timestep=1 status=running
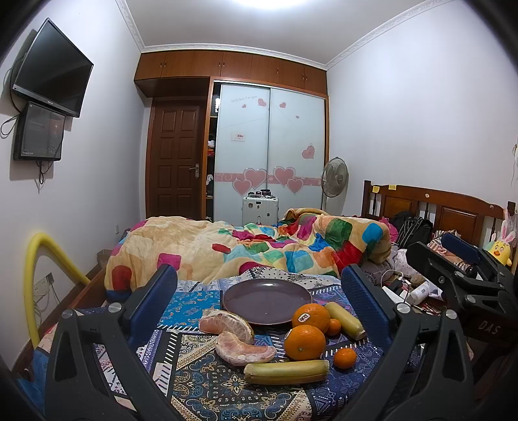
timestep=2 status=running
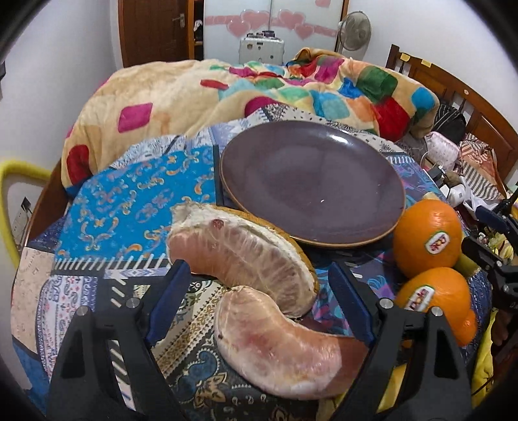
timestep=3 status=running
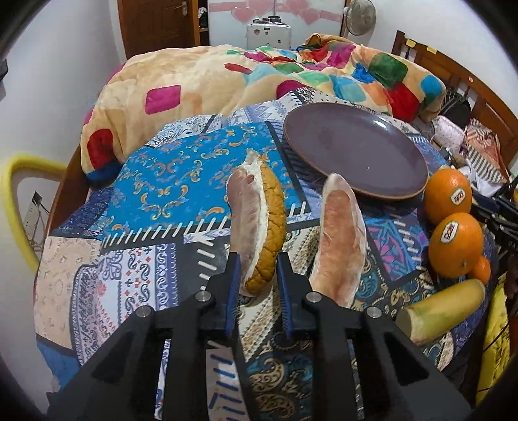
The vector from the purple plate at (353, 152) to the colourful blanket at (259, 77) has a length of 0.30 meters.
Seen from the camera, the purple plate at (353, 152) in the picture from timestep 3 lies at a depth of 0.21 meters.
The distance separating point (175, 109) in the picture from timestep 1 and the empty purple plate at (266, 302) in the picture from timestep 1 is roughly 2.90 meters.
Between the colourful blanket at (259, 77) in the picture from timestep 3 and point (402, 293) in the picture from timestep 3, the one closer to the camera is point (402, 293) in the picture from timestep 3.
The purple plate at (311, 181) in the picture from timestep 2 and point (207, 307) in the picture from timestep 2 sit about 0.15 meters from each other.
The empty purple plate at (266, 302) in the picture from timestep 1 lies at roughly 0.41 meters from the camera.
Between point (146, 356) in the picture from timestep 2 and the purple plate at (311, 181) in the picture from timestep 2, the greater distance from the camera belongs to the purple plate at (311, 181) in the picture from timestep 2.
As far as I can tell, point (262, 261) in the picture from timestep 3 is 0.11 meters from the camera.
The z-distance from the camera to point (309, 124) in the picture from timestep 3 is 0.23 meters.
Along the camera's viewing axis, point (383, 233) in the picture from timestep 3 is 0.16 meters out.
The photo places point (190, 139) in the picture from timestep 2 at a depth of 0.36 meters.
